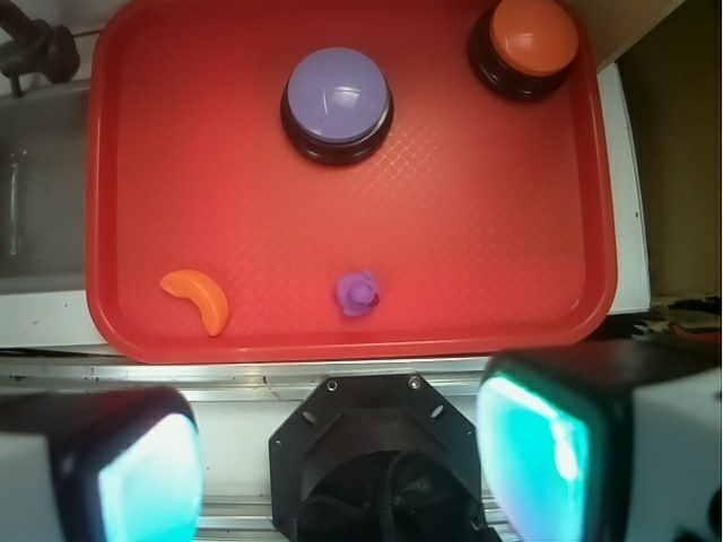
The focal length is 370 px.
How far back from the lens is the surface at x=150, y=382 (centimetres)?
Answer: 28.7 centimetres
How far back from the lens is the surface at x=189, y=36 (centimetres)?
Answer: 30.0 centimetres
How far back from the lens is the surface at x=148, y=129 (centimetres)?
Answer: 29.8 centimetres
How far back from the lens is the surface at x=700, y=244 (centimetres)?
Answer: 26.0 centimetres
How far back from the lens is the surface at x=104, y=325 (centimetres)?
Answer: 27.6 centimetres
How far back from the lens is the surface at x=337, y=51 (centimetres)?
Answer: 26.3 centimetres
